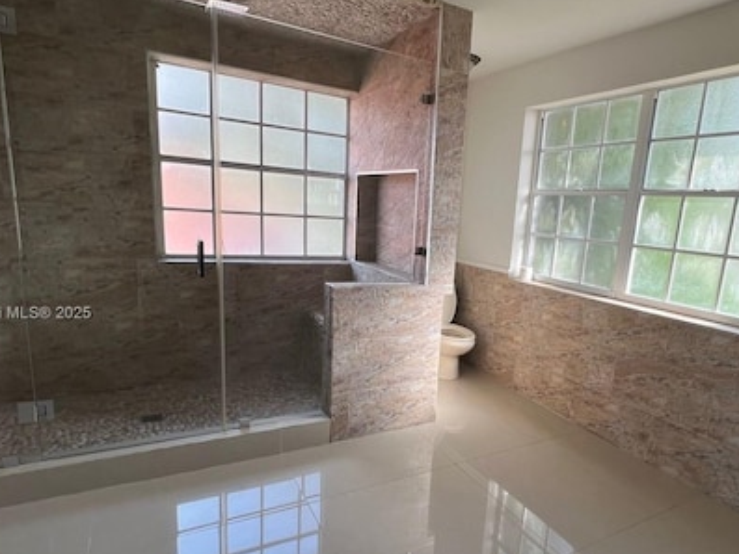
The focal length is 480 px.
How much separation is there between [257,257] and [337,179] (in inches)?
34.0

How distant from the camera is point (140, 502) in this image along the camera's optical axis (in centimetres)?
228

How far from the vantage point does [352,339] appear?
2811 millimetres

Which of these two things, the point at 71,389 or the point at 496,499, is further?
the point at 71,389

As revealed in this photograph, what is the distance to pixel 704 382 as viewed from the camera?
219cm

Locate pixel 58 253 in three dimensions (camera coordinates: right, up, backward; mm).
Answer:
(-1819, 114, -3270)

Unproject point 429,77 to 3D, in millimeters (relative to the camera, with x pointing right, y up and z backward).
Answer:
(374, 1131, -2801)

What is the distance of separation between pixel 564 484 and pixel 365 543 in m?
1.11

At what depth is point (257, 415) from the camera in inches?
114

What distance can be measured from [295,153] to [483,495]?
273cm

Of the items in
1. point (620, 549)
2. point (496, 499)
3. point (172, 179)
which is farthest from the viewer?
point (172, 179)

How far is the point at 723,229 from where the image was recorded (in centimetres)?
224

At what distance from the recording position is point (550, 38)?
2.97 m

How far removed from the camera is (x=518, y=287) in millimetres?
3530

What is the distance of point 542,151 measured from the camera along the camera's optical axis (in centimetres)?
346

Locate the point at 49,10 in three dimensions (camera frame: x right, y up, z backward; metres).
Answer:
(-1.70, 1.45, -3.10)

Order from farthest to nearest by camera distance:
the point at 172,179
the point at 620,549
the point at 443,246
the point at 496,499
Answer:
the point at 172,179 → the point at 443,246 → the point at 496,499 → the point at 620,549

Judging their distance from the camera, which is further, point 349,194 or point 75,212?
point 349,194

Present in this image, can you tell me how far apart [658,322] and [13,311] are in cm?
372

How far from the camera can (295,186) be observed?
3802mm

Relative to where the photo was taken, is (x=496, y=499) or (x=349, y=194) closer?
(x=496, y=499)

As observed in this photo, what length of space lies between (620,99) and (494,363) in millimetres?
2159

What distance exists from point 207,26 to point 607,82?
2.55 m
